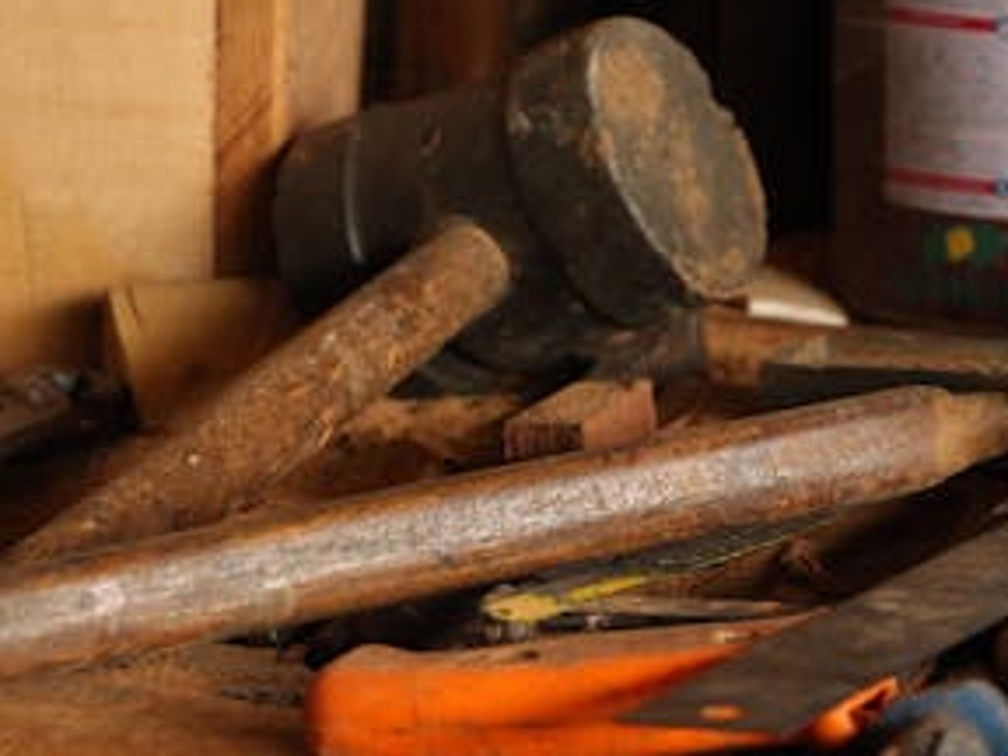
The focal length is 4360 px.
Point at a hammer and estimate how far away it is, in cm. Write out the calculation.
Pixel: (460, 250)
Endpoints: (12, 558), (712, 103)
Size in pixels = √((712 − 12)² + (558 − 103)²) = 835 px
True size ≈ 24.4 cm
Depth = focal length × true size ÷ size in pixels = 4360 × 24.4 ÷ 835 = 127.4 cm
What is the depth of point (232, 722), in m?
1.077
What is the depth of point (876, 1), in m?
1.404
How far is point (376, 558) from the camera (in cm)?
109.4
